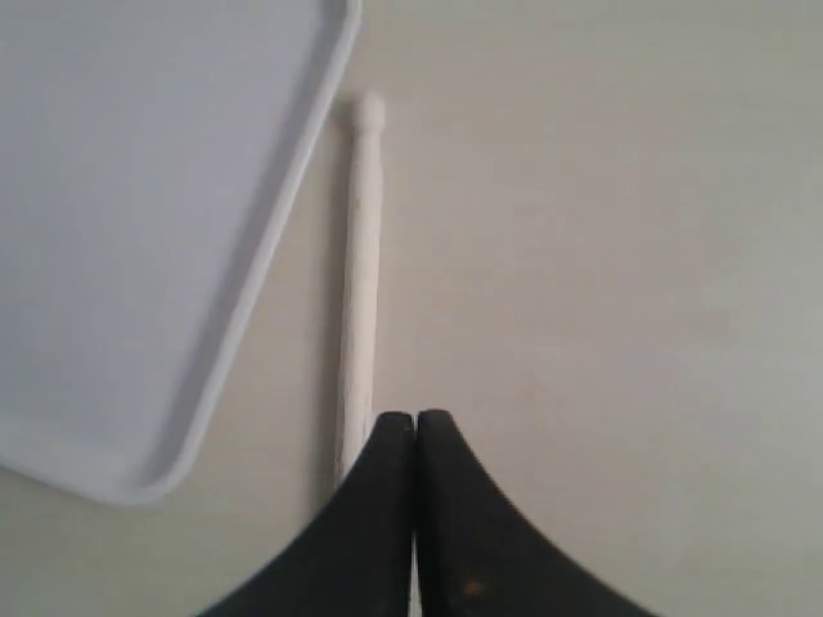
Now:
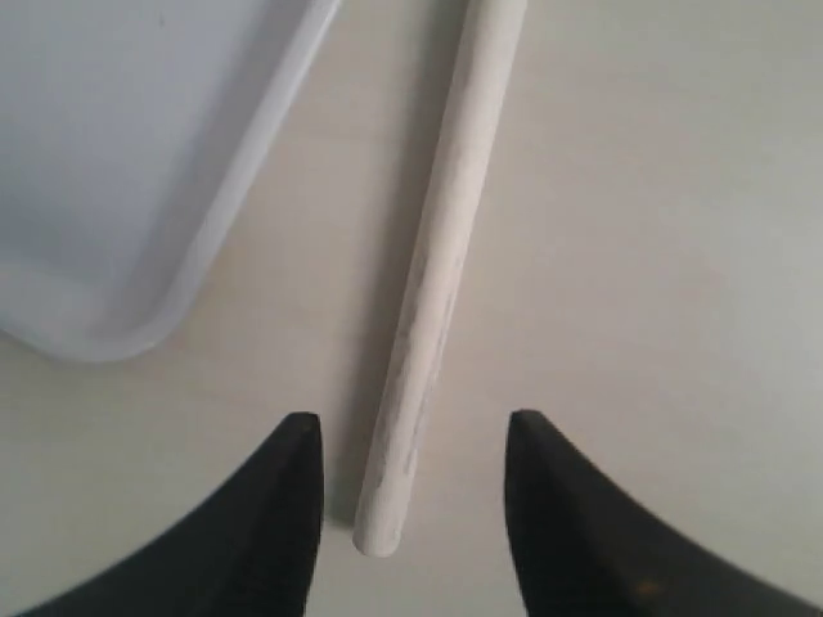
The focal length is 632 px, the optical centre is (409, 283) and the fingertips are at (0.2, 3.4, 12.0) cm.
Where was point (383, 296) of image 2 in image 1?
[324, 428]
